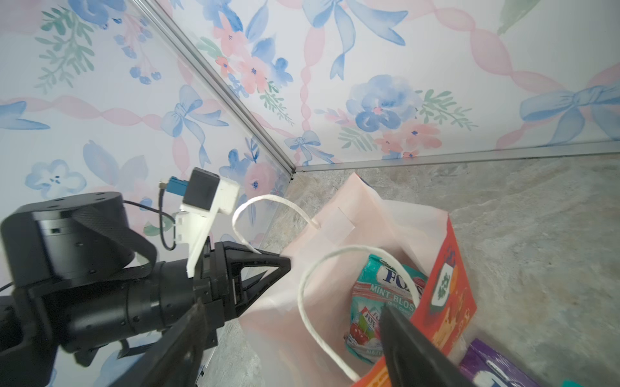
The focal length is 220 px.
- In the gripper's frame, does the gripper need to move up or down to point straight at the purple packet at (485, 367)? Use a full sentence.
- In the gripper frame, the vertical direction toward the purple packet at (485, 367) is down.
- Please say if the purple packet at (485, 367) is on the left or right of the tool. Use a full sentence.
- With respect to the fingers, the purple packet at (485, 367) is located on the right.
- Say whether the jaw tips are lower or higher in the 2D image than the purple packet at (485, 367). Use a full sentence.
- In the 2D image, the jaw tips appear higher than the purple packet at (485, 367).
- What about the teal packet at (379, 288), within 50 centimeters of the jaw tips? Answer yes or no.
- yes
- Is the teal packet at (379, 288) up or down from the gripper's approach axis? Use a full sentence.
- For pointing at the teal packet at (379, 288), the required vertical shift in the end effector's frame is down.
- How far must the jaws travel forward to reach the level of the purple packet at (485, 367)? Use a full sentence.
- Projected onto the approach axis, the distance from the fingertips to the purple packet at (485, 367) comes to 9.4 centimeters.
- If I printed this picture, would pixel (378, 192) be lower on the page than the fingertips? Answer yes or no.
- No.
